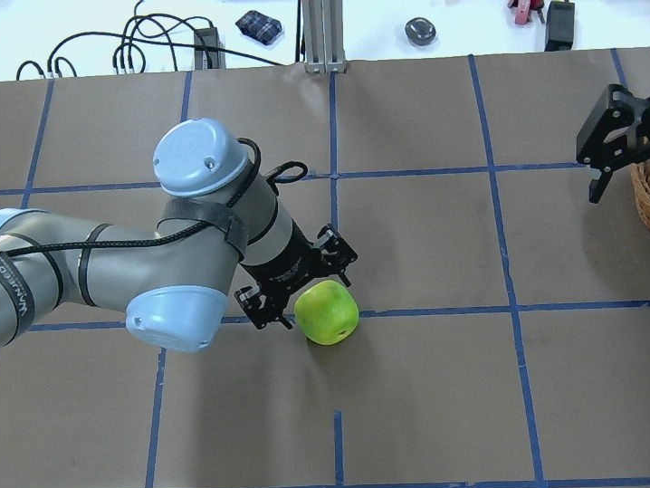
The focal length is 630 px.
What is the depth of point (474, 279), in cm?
89.8
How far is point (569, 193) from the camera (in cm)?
94.5
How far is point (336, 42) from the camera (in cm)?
100.7
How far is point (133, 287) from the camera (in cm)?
52.5
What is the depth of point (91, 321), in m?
0.904
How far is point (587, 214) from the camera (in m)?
0.931
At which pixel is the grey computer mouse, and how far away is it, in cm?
(420, 31), 118.9 cm
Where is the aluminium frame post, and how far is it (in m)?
(322, 21), 0.974 m
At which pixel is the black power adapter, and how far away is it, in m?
(560, 15), 1.174 m
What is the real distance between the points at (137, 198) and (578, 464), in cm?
74.1
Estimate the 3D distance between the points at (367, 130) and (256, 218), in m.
0.496
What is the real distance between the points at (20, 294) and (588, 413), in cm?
67.0
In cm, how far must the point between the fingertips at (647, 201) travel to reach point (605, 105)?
11.5
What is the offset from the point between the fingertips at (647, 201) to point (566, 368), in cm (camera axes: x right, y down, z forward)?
4.1, 16.3, 29.0
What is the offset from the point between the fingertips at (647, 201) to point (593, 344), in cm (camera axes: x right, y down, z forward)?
8.1, 13.2, 29.9
